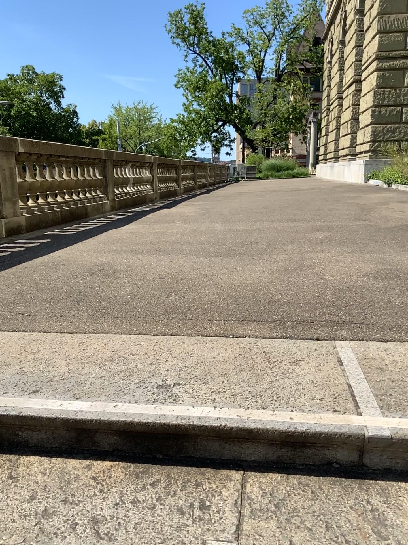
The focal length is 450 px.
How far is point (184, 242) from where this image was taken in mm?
4324

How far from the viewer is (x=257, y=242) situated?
163 inches

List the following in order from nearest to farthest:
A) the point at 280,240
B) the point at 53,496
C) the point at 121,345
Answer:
the point at 53,496 < the point at 121,345 < the point at 280,240

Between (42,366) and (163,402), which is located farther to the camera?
(42,366)

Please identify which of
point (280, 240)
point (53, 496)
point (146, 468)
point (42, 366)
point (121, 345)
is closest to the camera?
point (53, 496)

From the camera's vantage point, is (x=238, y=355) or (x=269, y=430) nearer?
(x=269, y=430)

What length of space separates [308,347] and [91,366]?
819 mm

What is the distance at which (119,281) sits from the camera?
9.35 feet

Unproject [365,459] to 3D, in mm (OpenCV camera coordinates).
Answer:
(451, 536, 1255)

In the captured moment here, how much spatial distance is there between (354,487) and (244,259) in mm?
2320

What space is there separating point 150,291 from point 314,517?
1.64 metres

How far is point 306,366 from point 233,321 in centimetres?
49

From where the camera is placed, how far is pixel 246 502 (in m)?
1.15

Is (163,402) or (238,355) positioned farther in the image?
(238,355)

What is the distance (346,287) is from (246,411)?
4.81 feet

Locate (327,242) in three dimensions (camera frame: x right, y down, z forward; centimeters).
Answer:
(108, -21, 393)

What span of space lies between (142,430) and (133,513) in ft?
0.80

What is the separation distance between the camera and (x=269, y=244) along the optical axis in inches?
158

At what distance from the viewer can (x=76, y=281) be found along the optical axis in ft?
9.41

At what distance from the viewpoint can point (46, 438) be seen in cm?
139

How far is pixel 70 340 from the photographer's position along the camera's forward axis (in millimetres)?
1858

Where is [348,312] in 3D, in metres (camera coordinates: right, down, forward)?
(0.68, 0.22, 2.12)

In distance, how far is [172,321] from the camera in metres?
2.02
